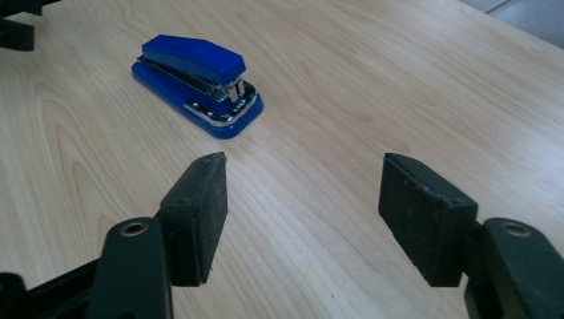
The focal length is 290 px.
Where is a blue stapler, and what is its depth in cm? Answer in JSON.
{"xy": [190, 69], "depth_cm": 22.8}
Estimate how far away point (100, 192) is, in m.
0.218
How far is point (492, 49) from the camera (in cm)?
31.8
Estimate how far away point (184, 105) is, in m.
0.254
